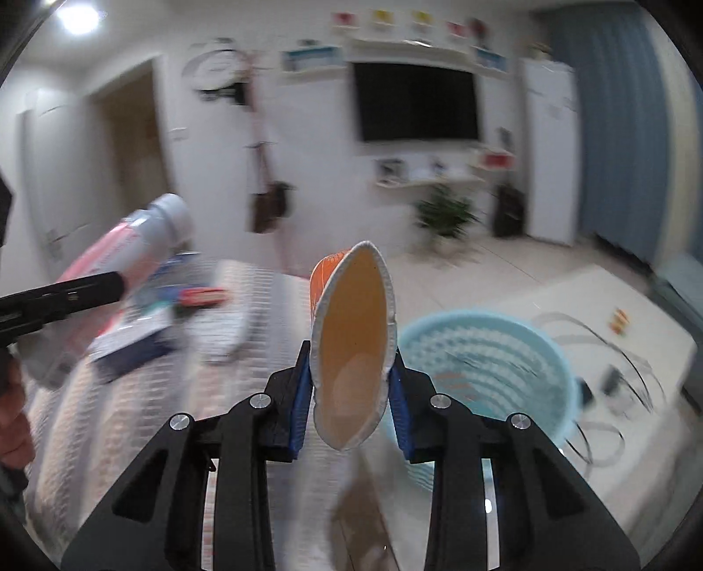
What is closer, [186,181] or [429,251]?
[186,181]

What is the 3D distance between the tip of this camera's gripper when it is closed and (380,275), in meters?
0.050

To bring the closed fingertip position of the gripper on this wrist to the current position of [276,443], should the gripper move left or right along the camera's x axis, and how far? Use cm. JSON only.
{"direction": "left", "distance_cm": 2.3}

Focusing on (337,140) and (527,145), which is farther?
(527,145)

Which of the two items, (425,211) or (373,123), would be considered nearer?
(373,123)

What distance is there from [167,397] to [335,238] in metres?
1.862

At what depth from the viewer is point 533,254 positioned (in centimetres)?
188.3

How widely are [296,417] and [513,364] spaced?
1.359ft

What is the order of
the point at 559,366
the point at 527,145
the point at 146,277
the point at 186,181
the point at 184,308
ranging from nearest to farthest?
the point at 146,277 < the point at 559,366 < the point at 184,308 < the point at 186,181 < the point at 527,145

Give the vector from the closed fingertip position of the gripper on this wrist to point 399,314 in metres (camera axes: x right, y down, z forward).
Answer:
(0.261, 0.128, 1.366)

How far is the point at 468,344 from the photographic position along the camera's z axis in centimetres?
41.0

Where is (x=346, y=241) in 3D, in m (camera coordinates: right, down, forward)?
(-0.047, -0.330, 2.043)

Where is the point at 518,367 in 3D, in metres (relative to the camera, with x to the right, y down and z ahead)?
(0.268, 0.133, 0.363)

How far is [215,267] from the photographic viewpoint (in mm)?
447

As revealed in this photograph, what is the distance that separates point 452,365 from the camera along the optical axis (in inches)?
16.82

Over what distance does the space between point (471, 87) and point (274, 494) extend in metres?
2.455

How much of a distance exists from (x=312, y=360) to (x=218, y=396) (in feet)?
0.544

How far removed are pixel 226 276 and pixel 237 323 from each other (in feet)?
0.538

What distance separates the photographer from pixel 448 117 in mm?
1671

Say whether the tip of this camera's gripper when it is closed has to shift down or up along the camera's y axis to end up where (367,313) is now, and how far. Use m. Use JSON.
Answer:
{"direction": "up", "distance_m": 0.025}

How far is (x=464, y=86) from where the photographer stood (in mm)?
1557

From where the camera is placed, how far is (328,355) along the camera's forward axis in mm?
105

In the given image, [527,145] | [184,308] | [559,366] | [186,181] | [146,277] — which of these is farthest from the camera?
[527,145]

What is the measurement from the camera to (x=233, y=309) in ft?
1.093

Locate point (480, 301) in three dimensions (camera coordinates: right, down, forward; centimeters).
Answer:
(76.8, 9.4, 148.9)

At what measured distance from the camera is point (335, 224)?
6.436 ft

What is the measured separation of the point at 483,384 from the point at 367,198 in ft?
5.597
